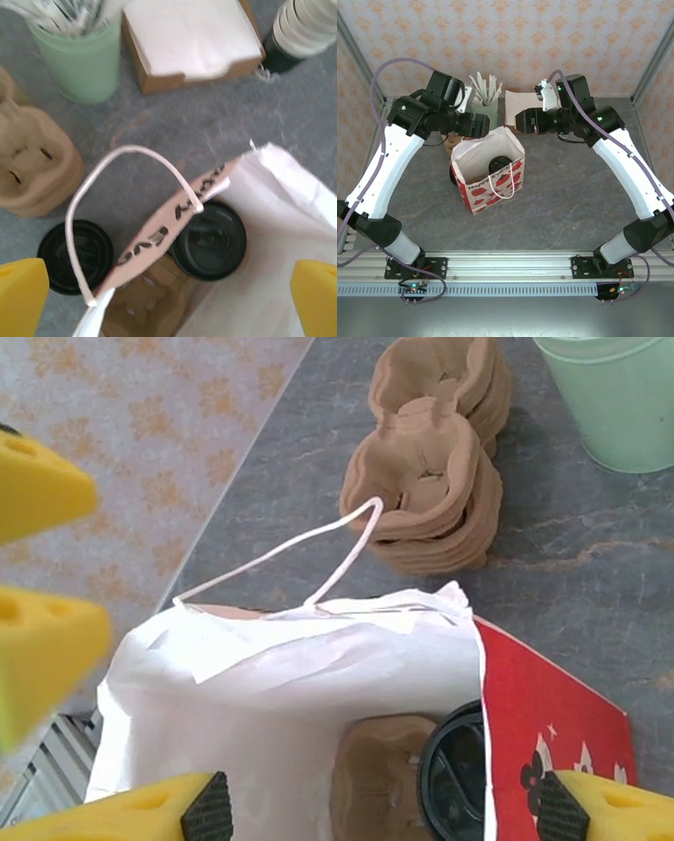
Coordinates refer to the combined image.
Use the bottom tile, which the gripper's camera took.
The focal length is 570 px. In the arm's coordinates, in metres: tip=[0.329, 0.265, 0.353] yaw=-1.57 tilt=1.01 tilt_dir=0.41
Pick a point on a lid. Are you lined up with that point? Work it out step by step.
Lid: at (455, 787)
Spot straight below the gripper: (663, 832)
Gap right in the image ~ -0.084 m
Gap up in the image ~ 0.021 m
Image right, in the arm's axes = (cos(yaw), sin(yaw)) = (cos(-1.57), sin(-1.57)) = (0.001, -1.000)
Image up, in the arm's axes = (-sin(yaw), cos(yaw)) = (1.000, 0.001)
Move = gap right * image right + gap up * image up = -0.084 * (0.001, -1.000) + 0.021 * (1.000, 0.001) = (0.021, 0.084) m
Goal = tip + move = (0.329, 0.265) + (0.021, 0.084) = (0.350, 0.349) m
Distance to move = sqrt(0.021**2 + 0.084**2) = 0.087 m
Lined up (within 0.02 m)? 0.087 >= 0.02, so no
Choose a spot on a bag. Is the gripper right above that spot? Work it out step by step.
Bag: at (274, 704)
Spot straight below the gripper: (663, 832)
Gap right in the image ~ -0.193 m
Gap up in the image ~ 0.074 m
Image right, in the arm's axes = (cos(yaw), sin(yaw)) = (cos(-1.57), sin(-1.57)) = (0.001, -1.000)
Image up, in the arm's axes = (-sin(yaw), cos(yaw)) = (1.000, 0.001)
Move = gap right * image right + gap up * image up = -0.193 * (0.001, -1.000) + 0.074 * (1.000, 0.001) = (0.074, 0.193) m
Goal = tip + move = (0.329, 0.265) + (0.074, 0.193) = (0.403, 0.458) m
Distance to move = sqrt(0.074**2 + 0.193**2) = 0.207 m
Lined up (within 0.02 m)? 0.207 >= 0.02, so no
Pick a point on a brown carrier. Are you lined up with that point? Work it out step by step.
Brown carrier: at (383, 797)
Spot straight below the gripper: (663, 832)
Gap right in the image ~ -0.185 m
Gap up in the image ~ 0.025 m
Image right, in the arm's axes = (cos(yaw), sin(yaw)) = (cos(-1.57), sin(-1.57)) = (0.001, -1.000)
Image up, in the arm's axes = (-sin(yaw), cos(yaw)) = (1.000, 0.001)
Move = gap right * image right + gap up * image up = -0.185 * (0.001, -1.000) + 0.025 * (1.000, 0.001) = (0.025, 0.185) m
Goal = tip + move = (0.329, 0.265) + (0.025, 0.185) = (0.354, 0.450) m
Distance to move = sqrt(0.025**2 + 0.185**2) = 0.187 m
Lined up (within 0.02 m)? 0.187 >= 0.02, so no
